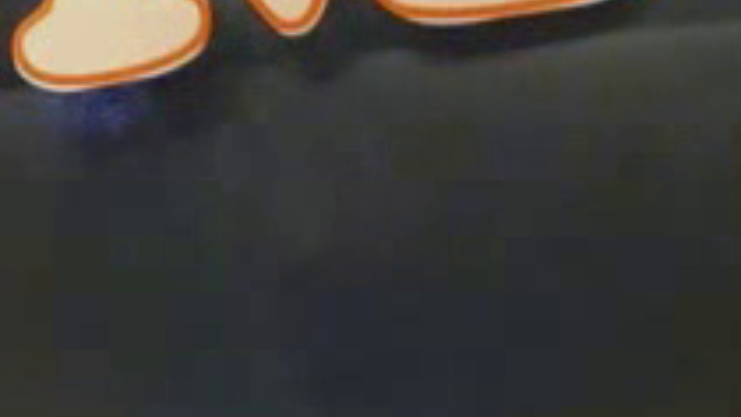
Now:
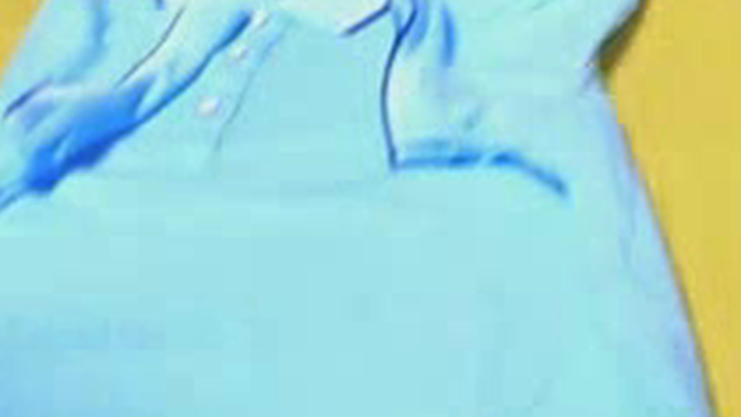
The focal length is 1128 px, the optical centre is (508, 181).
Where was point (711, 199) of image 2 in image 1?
out of view
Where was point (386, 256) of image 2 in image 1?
out of view
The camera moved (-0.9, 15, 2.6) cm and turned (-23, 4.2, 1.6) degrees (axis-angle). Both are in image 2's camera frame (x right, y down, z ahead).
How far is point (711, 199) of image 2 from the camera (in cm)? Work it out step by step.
Match in image 1: out of view, so can't triangulate
Depth: about 39.0 cm
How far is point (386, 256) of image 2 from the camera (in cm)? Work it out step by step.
Match in image 1: out of view, so can't triangulate
Depth: about 38.1 cm
